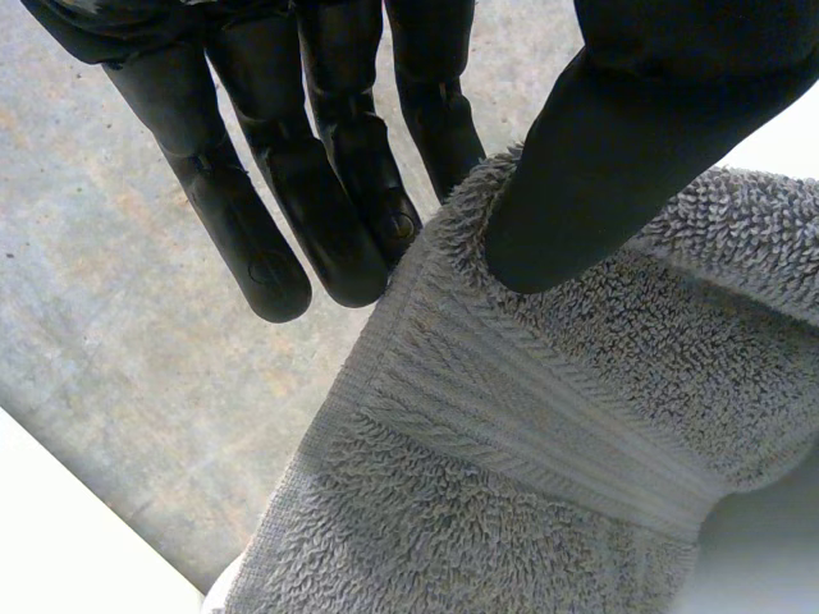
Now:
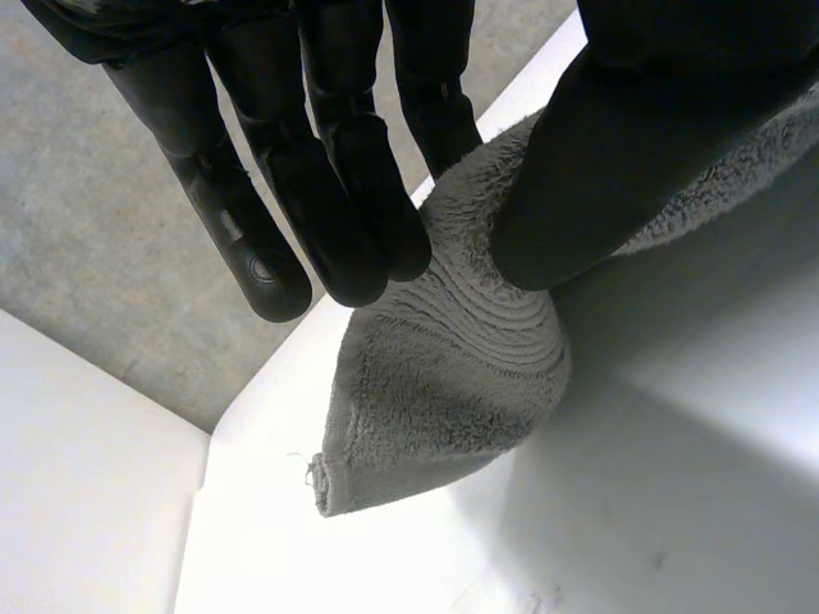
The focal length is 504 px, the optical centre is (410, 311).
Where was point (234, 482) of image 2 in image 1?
out of view
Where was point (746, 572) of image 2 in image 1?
out of view
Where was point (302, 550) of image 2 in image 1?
out of view
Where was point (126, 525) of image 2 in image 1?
out of view
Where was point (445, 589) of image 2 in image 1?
out of view
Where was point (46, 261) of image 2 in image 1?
[89, 394]
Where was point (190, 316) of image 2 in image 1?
[213, 465]
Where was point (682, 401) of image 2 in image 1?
out of view
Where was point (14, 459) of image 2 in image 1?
out of view
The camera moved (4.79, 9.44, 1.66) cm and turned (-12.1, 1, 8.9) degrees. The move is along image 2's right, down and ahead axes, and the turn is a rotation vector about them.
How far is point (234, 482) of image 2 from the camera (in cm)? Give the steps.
Match in image 1: out of view, so can't triangulate
Depth: about 50.5 cm
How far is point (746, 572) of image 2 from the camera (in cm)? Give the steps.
Match in image 1: out of view, so can't triangulate
Depth: about 14.5 cm
